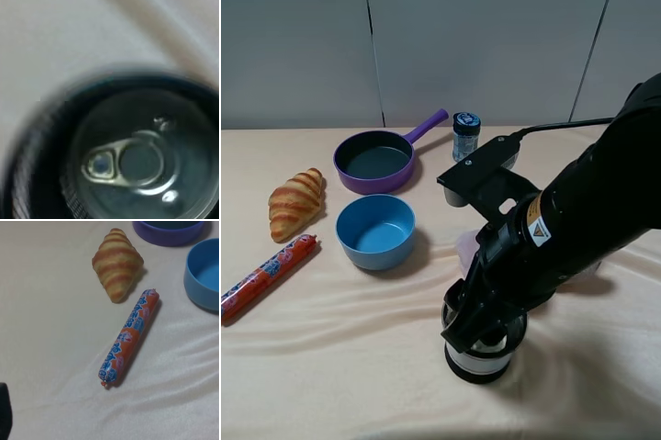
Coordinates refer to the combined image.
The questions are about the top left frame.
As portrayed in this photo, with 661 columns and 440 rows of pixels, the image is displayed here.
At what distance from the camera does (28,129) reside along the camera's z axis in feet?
0.80

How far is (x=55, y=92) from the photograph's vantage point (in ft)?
0.79

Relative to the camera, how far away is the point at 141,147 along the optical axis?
0.20 meters

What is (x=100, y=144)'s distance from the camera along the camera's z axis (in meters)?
0.20

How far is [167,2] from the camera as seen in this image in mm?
234

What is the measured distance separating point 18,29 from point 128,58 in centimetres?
6.0

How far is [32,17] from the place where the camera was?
0.788 feet

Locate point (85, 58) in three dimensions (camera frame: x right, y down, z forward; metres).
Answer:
(-0.012, -0.026, 0.240)

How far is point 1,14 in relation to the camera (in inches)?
9.51

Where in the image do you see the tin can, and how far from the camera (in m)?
[144, 166], 0.198 m

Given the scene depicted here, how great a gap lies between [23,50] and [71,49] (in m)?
0.03

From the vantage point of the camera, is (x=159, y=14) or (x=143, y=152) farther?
(x=159, y=14)

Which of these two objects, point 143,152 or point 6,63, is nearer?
point 143,152

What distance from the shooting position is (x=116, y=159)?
0.20 m

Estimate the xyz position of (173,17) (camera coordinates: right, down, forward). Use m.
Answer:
(0.033, -0.047, 0.234)

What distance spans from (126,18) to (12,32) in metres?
0.06

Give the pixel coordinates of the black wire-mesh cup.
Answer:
(33, 157)

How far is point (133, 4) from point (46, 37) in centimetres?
4.8
